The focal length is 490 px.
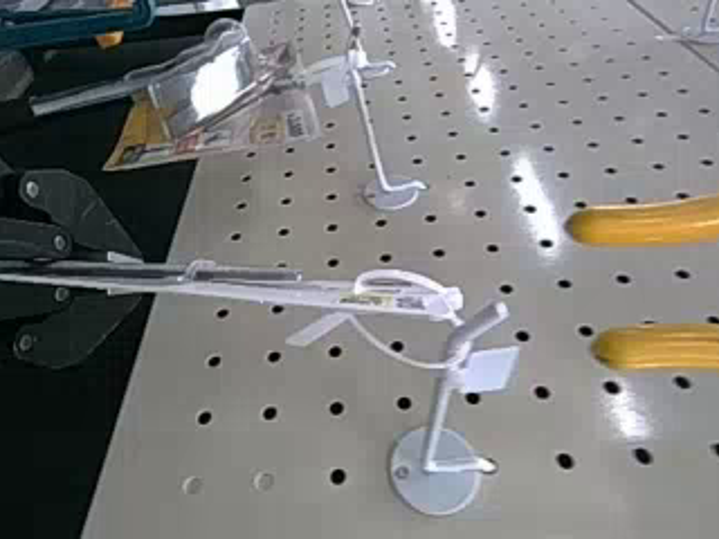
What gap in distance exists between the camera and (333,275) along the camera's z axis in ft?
0.864

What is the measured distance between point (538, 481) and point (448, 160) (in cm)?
20.8

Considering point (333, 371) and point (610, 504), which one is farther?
point (333, 371)

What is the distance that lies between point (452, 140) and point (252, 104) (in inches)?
6.28

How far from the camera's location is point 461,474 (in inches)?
7.24

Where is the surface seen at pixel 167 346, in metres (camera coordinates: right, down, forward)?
(-0.096, 0.039, 0.238)

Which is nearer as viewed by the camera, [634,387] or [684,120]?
[634,387]

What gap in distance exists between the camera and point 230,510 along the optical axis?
0.184m

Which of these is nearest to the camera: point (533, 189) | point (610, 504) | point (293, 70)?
point (610, 504)

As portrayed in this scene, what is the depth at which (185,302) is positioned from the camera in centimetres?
25.8

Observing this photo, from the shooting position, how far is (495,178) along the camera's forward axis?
31.0 cm

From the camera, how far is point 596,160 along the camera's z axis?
0.314 metres

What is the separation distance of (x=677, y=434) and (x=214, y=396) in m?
0.190

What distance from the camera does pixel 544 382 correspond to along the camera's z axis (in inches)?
8.33

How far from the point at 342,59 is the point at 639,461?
225 mm

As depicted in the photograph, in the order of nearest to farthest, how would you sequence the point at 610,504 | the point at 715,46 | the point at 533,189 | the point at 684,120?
the point at 610,504 < the point at 533,189 < the point at 684,120 < the point at 715,46

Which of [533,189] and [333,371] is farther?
[533,189]

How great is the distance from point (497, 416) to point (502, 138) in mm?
207

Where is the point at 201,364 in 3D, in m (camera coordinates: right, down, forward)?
(-0.076, 0.046, 0.230)

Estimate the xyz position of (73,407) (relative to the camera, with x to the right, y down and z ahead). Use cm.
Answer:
(-13.5, 6.5, 22.3)

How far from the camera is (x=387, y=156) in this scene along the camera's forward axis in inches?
13.22

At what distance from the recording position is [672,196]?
287 millimetres

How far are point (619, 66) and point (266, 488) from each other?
407mm
